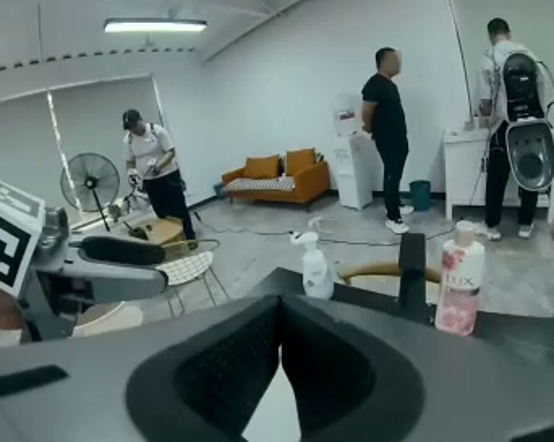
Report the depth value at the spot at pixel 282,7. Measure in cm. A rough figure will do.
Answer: 227 cm
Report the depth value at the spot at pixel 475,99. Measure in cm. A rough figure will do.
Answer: 175 cm
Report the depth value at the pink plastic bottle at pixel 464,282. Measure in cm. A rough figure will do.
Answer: 31 cm
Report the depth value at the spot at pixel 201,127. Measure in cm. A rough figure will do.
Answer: 403 cm
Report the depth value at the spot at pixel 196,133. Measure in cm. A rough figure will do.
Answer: 400 cm
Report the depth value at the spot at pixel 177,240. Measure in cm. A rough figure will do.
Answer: 203 cm
